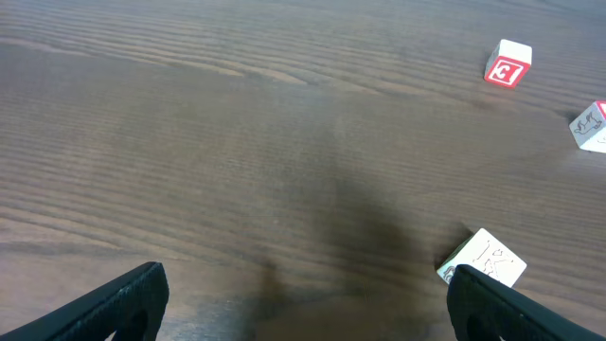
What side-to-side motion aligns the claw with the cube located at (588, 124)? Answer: 0.242 m to the right
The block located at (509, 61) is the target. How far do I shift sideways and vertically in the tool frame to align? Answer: 0.194 m to the right, then 0.039 m up
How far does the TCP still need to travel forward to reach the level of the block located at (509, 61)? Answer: 0.235 m
